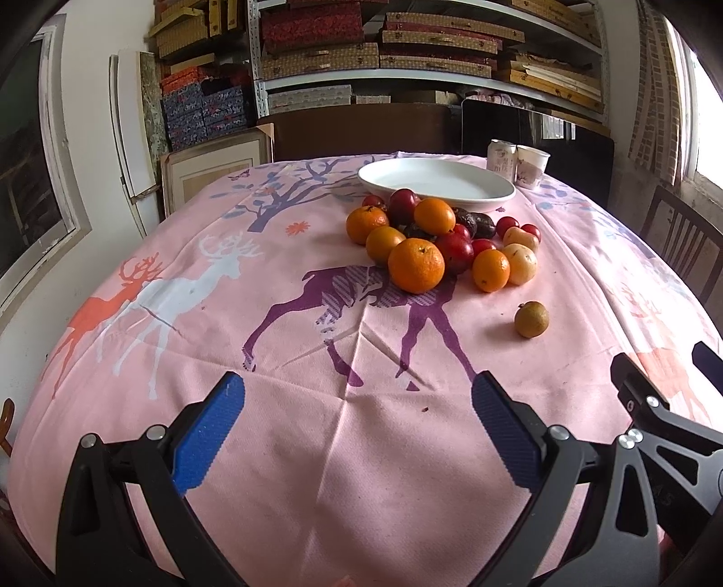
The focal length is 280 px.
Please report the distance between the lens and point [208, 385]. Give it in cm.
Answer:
I'd estimate 16.7 cm.
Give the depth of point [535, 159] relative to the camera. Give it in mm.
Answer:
It's 417 mm away.
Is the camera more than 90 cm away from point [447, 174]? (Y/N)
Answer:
N.
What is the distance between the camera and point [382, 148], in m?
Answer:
About 1.137 m from the camera.
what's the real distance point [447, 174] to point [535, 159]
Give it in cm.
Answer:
Roughly 19.2 cm.
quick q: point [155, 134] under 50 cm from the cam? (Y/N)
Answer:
N.
